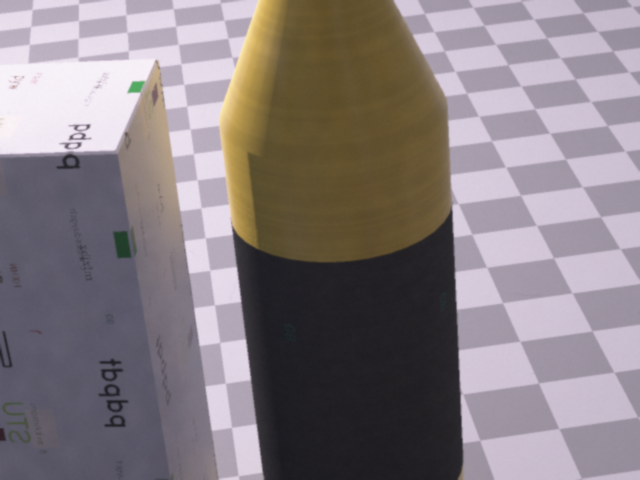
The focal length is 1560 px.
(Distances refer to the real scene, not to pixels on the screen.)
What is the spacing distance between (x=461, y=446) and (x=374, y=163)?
0.138 meters

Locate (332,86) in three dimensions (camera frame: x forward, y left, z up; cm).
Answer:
(48.0, -0.4, 4.7)

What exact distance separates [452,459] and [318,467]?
0.052 m

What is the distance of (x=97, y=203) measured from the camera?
1.513 feet

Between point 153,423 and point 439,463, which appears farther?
point 439,463

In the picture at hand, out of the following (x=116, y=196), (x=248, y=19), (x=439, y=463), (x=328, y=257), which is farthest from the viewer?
(x=248, y=19)

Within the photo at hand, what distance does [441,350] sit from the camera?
537 mm

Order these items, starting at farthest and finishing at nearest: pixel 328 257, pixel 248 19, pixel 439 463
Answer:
pixel 248 19 > pixel 439 463 > pixel 328 257

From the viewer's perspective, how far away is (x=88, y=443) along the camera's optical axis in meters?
0.507

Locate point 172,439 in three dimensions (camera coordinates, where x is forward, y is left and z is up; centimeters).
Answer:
(51.6, 4.9, -6.6)

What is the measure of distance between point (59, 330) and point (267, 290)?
72 millimetres

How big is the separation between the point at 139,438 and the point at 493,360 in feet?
0.807

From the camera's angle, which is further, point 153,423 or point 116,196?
point 153,423

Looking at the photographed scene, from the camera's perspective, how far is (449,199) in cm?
52.1

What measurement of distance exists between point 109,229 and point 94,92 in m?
0.050

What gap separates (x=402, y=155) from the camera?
19.25 inches

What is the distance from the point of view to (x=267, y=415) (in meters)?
0.551

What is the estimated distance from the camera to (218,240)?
82.5 cm

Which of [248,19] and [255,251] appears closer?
[255,251]

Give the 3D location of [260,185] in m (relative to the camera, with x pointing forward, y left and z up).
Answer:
(0.497, 0.019, 0.017)

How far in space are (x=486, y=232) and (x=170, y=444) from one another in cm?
33.4

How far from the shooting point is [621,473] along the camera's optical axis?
63.1 centimetres

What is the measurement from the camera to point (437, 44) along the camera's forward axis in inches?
40.53
